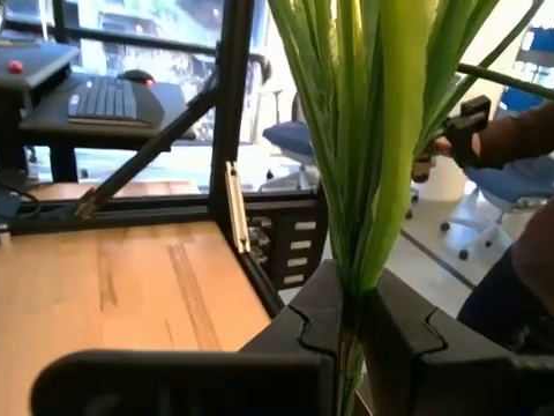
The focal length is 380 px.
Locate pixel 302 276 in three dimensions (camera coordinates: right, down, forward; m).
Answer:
(0.057, 0.148, 0.804)

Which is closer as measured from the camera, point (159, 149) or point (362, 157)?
point (362, 157)

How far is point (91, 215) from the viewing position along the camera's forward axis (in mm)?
591

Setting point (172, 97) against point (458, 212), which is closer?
point (172, 97)

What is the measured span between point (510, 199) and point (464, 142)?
218.7cm

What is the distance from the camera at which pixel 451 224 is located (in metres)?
2.928

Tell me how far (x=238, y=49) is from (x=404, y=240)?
92.97 inches

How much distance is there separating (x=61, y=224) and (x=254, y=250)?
323 mm

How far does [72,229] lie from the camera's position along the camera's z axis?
584 millimetres

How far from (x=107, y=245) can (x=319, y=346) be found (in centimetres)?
56.6

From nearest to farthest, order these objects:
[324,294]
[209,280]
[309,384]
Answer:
[309,384] → [324,294] → [209,280]

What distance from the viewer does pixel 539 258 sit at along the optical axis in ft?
1.832

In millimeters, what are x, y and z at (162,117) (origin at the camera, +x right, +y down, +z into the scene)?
(-274, -217, 917)

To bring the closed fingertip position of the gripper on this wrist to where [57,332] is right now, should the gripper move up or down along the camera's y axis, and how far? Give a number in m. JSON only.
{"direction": "down", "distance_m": 0.112}

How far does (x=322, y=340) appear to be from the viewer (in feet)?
0.203

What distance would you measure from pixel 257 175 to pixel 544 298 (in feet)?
8.973

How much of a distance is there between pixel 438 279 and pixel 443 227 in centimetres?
79.1

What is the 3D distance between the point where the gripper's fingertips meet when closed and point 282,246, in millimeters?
644

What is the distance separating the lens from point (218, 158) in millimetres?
625

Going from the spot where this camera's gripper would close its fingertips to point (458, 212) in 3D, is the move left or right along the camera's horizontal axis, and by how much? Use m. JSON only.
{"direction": "right", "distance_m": 1.538}

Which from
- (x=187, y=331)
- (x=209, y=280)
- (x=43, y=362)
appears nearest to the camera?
(x=43, y=362)

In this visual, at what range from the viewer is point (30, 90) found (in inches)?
32.03

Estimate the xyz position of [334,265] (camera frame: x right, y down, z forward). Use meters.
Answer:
(0.016, 0.016, 0.102)

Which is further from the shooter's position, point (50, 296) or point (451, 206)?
point (451, 206)

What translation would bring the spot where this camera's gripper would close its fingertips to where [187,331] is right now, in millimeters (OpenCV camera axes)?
(-121, 122, 330)

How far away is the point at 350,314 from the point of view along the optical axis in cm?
9.2

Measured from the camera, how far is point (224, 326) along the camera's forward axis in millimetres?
452
